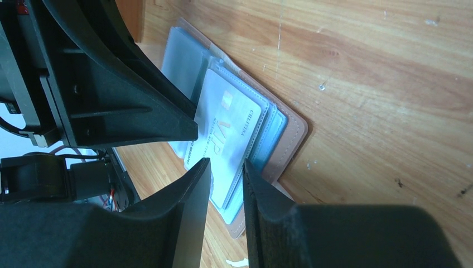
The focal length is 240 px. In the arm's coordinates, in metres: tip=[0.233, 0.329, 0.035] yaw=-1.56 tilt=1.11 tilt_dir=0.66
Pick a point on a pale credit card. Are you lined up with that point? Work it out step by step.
Pale credit card: pixel (227, 114)
Where the gripper would land if lowered vertically: (235, 162)
Gap right in the picture ~ -0.007 m
Gap up in the picture ~ 0.031 m
Picture right, in the arm's axes = (cos(yaw), sin(yaw)) = (cos(-1.56), sin(-1.56)) = (0.011, -1.000)
Picture up, in the arm's axes = (-sin(yaw), cos(yaw)) = (1.000, 0.011)
Move = gap right * picture right + gap up * picture up = -0.007 * (0.011, -1.000) + 0.031 * (1.000, 0.011) = (0.031, 0.007) m
Target = tip + move = (0.233, 0.329) + (0.031, 0.007) = (0.264, 0.336) m
Length of the move = sqrt(0.031**2 + 0.007**2) = 0.032 m
Lined up (within 0.02 m)? 0.032 >= 0.02, so no
